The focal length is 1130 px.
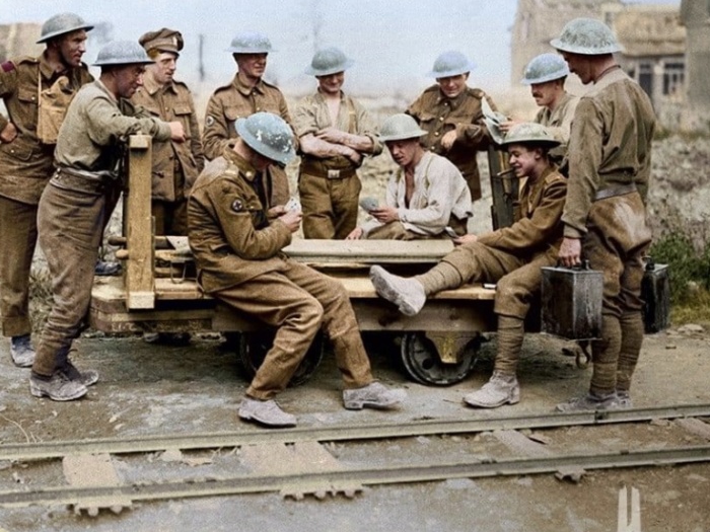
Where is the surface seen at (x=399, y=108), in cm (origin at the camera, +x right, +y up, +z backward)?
(99, 353, -2526)

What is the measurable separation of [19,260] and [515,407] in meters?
3.62

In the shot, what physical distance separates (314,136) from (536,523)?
4088 millimetres

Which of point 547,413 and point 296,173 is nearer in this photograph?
point 547,413

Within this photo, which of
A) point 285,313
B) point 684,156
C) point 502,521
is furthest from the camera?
point 684,156

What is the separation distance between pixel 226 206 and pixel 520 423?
2.25 meters

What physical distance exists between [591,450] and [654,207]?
999 centimetres

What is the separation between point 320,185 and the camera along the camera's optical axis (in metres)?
8.87

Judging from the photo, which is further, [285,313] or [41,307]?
[41,307]

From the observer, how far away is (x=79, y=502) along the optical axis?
5.45 metres

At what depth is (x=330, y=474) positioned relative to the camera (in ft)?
19.3

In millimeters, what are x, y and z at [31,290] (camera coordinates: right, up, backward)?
(-2899, -219, -10073)

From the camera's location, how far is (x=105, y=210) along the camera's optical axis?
7.52m

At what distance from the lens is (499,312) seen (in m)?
7.49

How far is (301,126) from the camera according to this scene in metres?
8.85

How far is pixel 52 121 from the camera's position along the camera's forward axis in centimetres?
765

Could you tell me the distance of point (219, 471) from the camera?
6082 millimetres

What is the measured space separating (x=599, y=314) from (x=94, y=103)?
11.3 ft

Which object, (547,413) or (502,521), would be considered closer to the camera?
(502,521)

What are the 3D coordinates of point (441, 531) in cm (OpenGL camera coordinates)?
(41, -126, -541)

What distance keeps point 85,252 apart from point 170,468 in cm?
186

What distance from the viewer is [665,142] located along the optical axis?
80.8 feet

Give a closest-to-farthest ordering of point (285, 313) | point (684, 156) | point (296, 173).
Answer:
point (285, 313)
point (296, 173)
point (684, 156)
